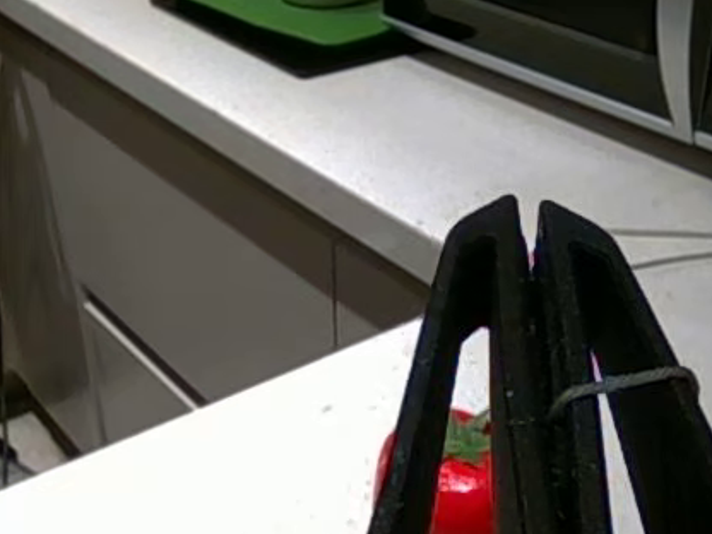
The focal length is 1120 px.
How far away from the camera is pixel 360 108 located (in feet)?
3.18

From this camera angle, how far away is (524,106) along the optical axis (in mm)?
963

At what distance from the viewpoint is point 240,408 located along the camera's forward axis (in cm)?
60.2

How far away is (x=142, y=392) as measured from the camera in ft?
4.65

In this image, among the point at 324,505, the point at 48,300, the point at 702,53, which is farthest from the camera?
the point at 48,300

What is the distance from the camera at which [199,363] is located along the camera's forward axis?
1.24 m

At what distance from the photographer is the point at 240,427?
1.924 feet

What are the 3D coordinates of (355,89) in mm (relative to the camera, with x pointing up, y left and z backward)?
(158, -2, -1010)

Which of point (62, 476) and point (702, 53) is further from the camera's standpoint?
point (702, 53)

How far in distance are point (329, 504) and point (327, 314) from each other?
0.44m

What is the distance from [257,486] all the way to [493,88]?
0.56 m

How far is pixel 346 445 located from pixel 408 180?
0.32 metres

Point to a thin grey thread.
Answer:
(623, 384)

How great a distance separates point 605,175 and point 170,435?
1.381ft

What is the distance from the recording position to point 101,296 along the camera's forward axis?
1.43 metres

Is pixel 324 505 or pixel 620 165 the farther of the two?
pixel 620 165

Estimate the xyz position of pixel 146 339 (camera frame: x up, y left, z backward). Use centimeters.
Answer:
(-8.8, 24.6, -134.3)

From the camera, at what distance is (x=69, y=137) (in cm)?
133.9
